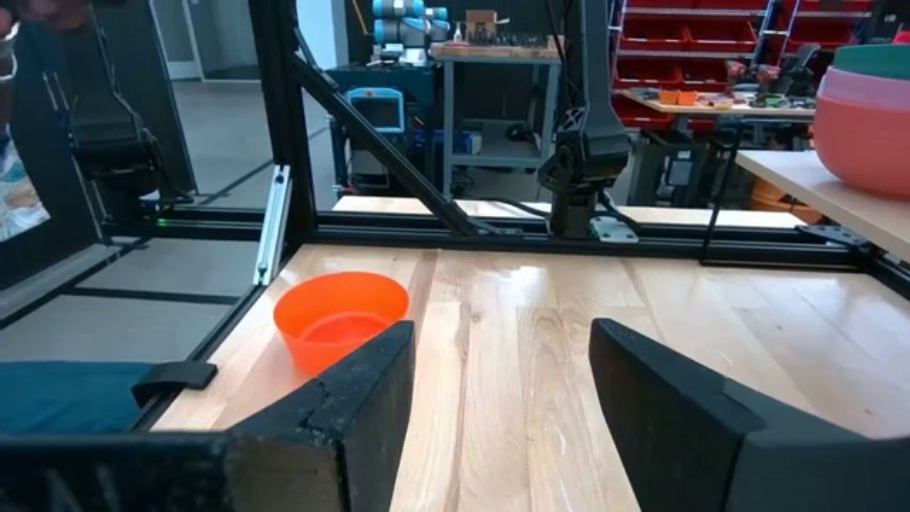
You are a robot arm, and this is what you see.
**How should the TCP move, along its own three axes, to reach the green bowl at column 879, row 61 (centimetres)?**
Estimate: 30.4 cm right, 7.3 cm up and 27.5 cm forward.

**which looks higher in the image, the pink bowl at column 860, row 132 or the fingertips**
The pink bowl at column 860, row 132 is higher in the image.

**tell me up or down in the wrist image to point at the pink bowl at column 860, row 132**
Shift up, then it points at the pink bowl at column 860, row 132.

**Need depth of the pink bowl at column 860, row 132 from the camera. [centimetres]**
35.7 cm, roughly.

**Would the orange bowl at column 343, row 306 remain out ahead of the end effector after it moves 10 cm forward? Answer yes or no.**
yes

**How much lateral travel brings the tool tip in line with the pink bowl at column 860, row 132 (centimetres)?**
Maybe 30.6 cm right.

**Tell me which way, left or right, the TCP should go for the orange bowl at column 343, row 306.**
Pretty sure it's left.

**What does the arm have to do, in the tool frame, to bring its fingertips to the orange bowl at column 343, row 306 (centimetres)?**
Measured from the fingertips in the gripper frame, the orange bowl at column 343, row 306 lies 12.1 cm left, 14.6 cm down and 30.8 cm forward.

